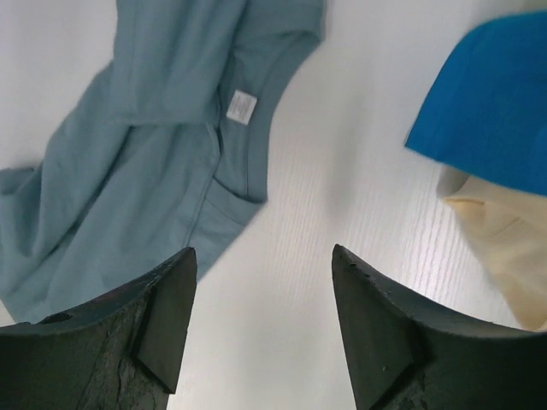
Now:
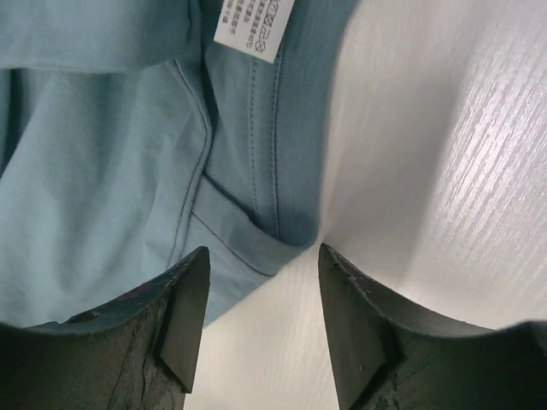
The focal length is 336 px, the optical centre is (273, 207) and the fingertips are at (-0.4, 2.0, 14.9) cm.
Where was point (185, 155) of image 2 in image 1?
[205, 167]
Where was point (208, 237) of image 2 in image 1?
[212, 210]
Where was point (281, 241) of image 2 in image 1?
[250, 202]
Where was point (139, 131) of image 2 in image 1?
[186, 156]
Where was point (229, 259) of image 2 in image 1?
[223, 219]
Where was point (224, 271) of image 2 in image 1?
[220, 228]
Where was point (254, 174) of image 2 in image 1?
[237, 173]
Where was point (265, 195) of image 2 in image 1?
[242, 182]
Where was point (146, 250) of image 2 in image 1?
[176, 223]
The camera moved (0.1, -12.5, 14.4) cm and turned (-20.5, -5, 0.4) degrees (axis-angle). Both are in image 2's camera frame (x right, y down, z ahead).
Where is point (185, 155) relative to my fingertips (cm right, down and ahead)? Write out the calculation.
Match in image 1: (205, 167)
Lens distortion: small
Corrected for the turn = (205, 167) rotated by (20.5, 5, -0.4) degrees = (229, 36)
Disparity in y = 36 - 155 = -119 px
Pixels from centre = 36 - 207 = -171 px
Depth = (focal length × move down - pixels from centre × move ahead) / disparity = (336 × (-12.5) - (-171) × 14.4) / (-119) = (-4200 - (-2462.4)) / (-119) = -1737.6 / (-119) = 14.6 cm
Right of the camera = (x - centre x) × depth / focal length = (185 - 273) × 14.6 / 336 = -3.8 cm
Down from the camera = (y - centre y) × depth / focal length = (155 - 207) × 14.6 / 336 = -2.3 cm
From the fingertips = (right, down, depth) - fingertips = (-3.8, -2.3, 14.6) - (-0.4, 2.0, 14.9) = (-3.4, -4.3, -0.3) cm
Would closing now pinch that exact spot? no
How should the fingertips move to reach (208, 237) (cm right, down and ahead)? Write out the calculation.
Match in image 1: (212, 210)
Lens distortion: small
Corrected for the turn = (212, 210) rotated by (20.5, 5, -0.4) degrees = (239, 86)
Disparity in y = 86 - 237 = -151 px
Pixels from centre = 86 - 207 = -121 px
Depth = (focal length × move down - pixels from centre × move ahead) / disparity = (336 × (-12.5) - (-121) × 14.4) / (-151) = (-4200 - (-1742.4)) / (-151) = -2457.6 / (-151) = 16.3 cm
Right of the camera = (x - centre x) × depth / focal length = (208 - 273) × 16.3 / 336 = -3.2 cm
Down from the camera = (y - centre y) × depth / focal length = (237 - 207) × 16.3 / 336 = 1.5 cm
From the fingertips = (right, down, depth) - fingertips = (-3.2, 1.5, 16.3) - (-0.4, 2.0, 14.9) = (-2.8, -0.5, 1.4) cm
Would closing now pinch that exact spot? maybe
